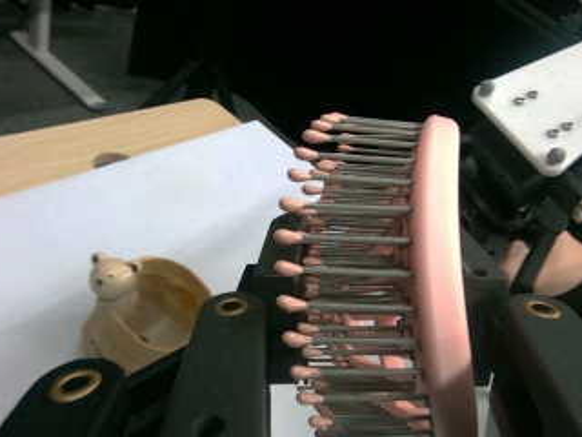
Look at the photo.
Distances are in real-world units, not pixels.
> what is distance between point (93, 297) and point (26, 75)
roughly 1.61 metres
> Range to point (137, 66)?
1.64 metres, roughly.
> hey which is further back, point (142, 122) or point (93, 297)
I think point (142, 122).
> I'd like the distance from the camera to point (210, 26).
Estimated at 1.47 metres.
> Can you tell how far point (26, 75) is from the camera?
1.58 metres from the camera.
